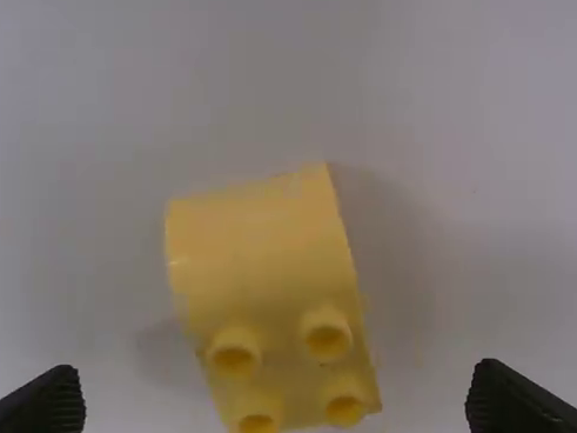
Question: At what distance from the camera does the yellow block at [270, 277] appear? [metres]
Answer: 0.079 metres

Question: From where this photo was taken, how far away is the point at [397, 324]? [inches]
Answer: 4.4 inches

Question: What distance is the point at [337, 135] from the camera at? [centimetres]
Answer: 9.2 centimetres

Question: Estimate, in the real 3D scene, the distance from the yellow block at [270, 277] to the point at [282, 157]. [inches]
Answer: 1.0 inches

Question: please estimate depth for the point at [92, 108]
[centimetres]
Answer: 8.7 centimetres

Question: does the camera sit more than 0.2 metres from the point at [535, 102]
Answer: No

